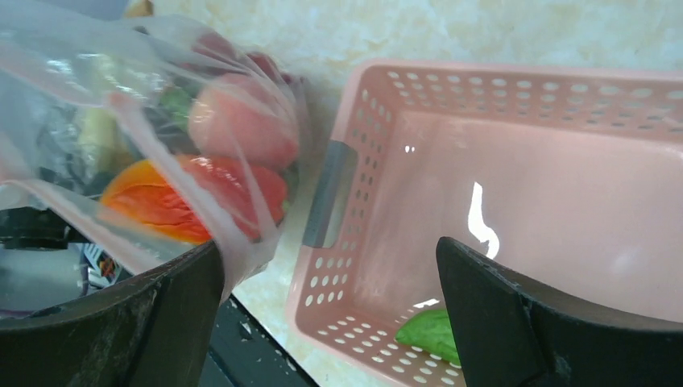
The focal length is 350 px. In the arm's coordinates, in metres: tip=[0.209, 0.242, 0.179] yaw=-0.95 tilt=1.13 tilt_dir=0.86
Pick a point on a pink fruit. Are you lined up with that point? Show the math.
Pink fruit: at (242, 118)
Going straight down, the gripper lands at: (421, 256)
Gap right in the picture ≈ -0.068 m
Gap up in the picture ≈ 0.075 m
Picture right, in the arm's axes = (cos(yaw), sin(yaw)) = (cos(-0.95), sin(-0.95)) = (0.582, -0.813)
Picture up, in the arm's axes = (-sin(yaw), cos(yaw)) = (0.813, 0.582)
Move = gap right × picture right + gap up × picture up = -0.068 × (0.582, -0.813) + 0.075 × (0.813, 0.582) = (0.021, 0.099) m
Target = tip + move = (0.209, 0.242) + (0.021, 0.099) = (0.230, 0.341) m
Distance to move = √(0.021² + 0.099²) = 0.101 m
Lined up (within 0.02 m)? 0.101 ≥ 0.02, so no
